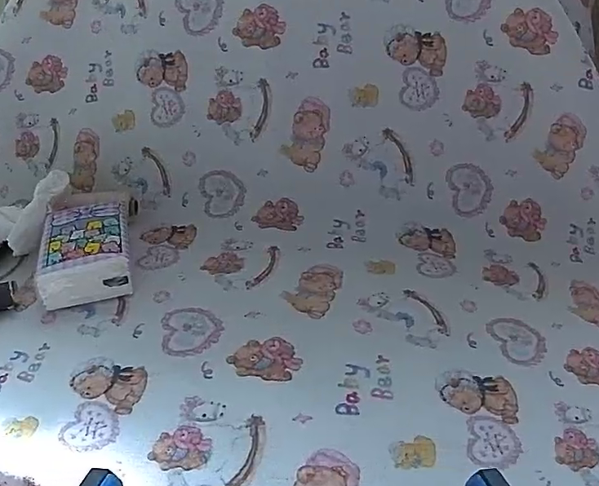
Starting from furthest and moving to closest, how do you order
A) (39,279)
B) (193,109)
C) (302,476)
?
(193,109), (39,279), (302,476)

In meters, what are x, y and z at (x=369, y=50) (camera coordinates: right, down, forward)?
(0.044, -0.125, 0.305)

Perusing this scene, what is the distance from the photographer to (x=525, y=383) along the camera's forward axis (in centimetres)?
21.6

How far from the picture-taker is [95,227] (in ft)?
0.909

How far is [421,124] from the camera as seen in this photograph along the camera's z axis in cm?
31.9

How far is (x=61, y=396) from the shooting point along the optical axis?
0.202m

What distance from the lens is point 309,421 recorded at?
0.195 meters

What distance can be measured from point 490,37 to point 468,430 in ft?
0.769

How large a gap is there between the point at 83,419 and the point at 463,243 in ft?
0.827

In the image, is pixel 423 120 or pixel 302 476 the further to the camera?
pixel 423 120

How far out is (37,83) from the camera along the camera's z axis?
0.341 metres

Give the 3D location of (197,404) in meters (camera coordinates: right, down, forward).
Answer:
(-0.044, 0.068, 0.201)

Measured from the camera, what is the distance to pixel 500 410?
20.0 centimetres

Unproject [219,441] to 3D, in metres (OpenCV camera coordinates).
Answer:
(-0.032, 0.078, 0.185)

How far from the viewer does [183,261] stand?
0.980 ft

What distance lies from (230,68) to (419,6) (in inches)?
5.04

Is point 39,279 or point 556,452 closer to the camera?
point 556,452

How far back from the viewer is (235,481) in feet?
0.552

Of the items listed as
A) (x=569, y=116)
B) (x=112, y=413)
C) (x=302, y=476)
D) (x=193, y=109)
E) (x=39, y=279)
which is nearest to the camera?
(x=302, y=476)

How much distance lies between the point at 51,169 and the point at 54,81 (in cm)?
7.1

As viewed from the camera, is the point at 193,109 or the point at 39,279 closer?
the point at 39,279

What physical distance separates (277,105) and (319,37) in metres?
0.054

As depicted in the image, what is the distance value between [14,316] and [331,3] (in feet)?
0.880
